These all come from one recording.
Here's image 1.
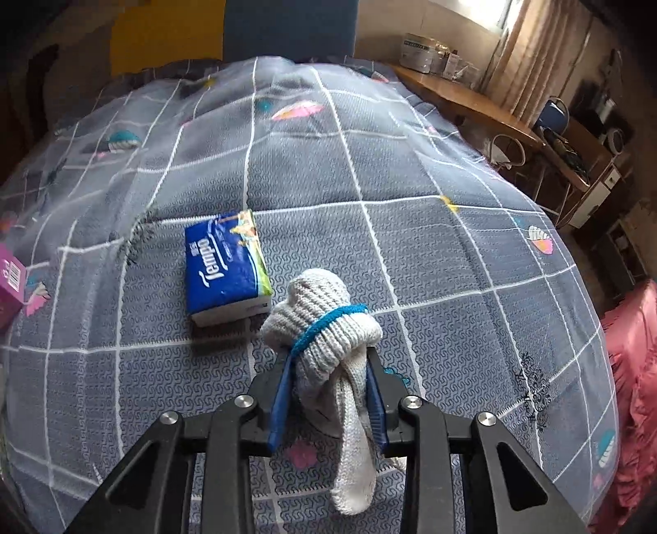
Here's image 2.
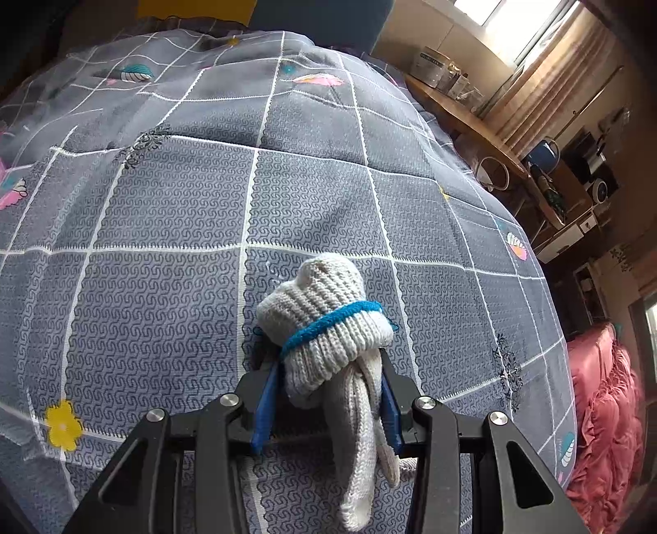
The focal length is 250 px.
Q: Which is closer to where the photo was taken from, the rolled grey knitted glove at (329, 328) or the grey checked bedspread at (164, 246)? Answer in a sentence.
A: Pretty sure it's the rolled grey knitted glove.
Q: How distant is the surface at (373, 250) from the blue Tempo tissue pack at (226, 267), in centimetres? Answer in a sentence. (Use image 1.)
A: My estimate is 11.3 centimeters.
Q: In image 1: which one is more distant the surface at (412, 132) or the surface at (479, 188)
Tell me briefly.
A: The surface at (412, 132).
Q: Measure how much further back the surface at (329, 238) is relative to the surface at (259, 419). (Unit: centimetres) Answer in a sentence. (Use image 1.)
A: It's 12.6 centimeters deeper.
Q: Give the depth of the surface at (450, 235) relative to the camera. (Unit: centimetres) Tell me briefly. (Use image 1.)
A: 21.5 centimeters.
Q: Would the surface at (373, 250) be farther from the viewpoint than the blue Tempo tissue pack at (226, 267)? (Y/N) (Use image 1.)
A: Y
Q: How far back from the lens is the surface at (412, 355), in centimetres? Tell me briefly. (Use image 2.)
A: 15.1 centimeters.
